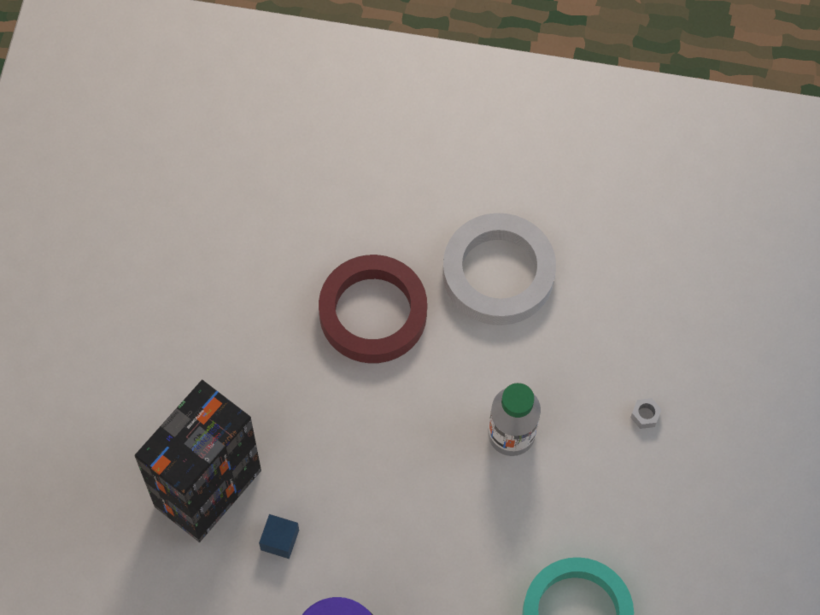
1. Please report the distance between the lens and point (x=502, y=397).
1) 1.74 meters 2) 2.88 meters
1) 1.74 meters
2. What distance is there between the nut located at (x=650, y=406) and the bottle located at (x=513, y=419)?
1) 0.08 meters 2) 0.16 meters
2) 0.16 meters
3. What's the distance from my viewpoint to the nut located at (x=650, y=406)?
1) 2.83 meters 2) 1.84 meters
2) 1.84 meters
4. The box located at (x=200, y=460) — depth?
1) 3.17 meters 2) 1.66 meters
2) 1.66 meters
